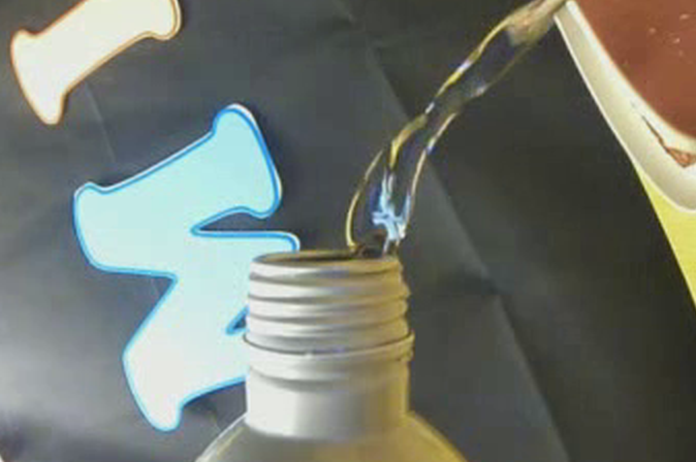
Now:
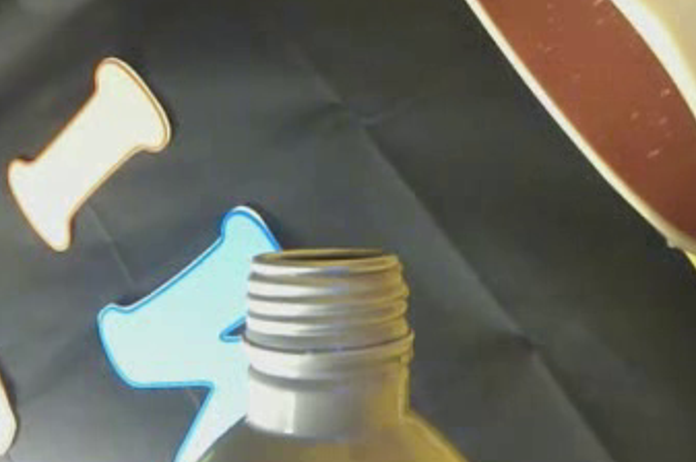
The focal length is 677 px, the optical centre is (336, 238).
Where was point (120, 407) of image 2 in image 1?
[80, 288]
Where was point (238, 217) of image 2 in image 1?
[231, 115]
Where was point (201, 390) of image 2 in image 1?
[163, 281]
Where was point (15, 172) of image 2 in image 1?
[19, 42]
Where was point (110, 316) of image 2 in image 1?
[87, 195]
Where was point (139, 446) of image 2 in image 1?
[91, 330]
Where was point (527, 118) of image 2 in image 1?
[536, 67]
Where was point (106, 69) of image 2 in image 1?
out of view
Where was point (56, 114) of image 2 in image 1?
out of view
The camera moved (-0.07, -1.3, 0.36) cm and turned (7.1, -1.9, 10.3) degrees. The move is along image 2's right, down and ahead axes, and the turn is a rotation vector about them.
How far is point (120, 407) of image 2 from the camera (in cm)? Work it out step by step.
In image 1: (80, 288)
Lens distortion: too large to triangulate
Depth ≈ 78.3 cm
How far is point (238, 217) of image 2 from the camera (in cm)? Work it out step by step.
In image 1: (231, 115)
Lens distortion: too large to triangulate
Depth ≈ 72.9 cm
